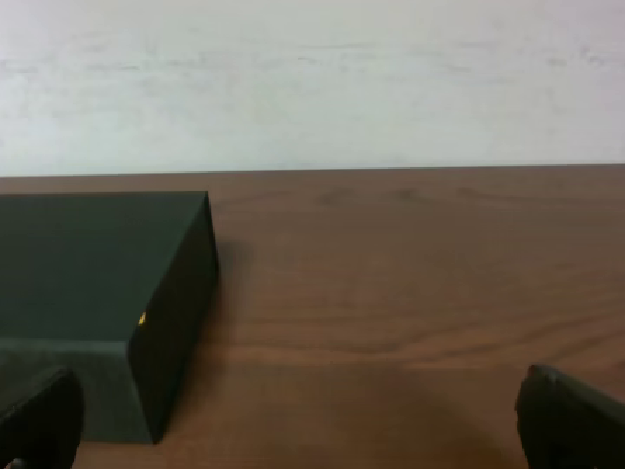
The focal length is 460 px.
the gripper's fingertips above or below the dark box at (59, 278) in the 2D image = below
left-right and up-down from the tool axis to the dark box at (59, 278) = left by 15 centimeters, down by 7 centimeters
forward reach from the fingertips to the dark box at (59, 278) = 17 centimeters
